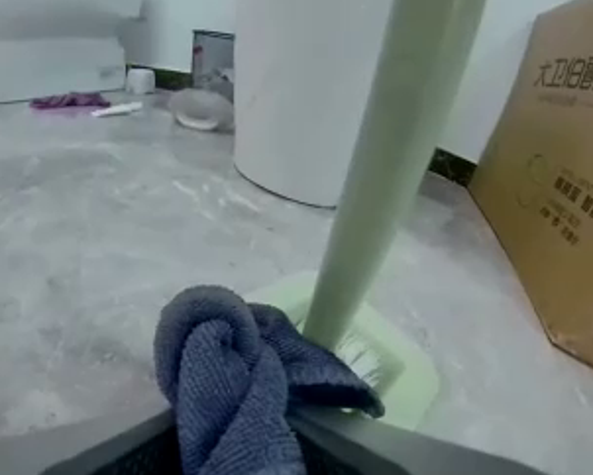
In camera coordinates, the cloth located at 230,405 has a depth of 8 cm.
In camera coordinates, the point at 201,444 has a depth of 7 cm.
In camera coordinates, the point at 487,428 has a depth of 24 cm.
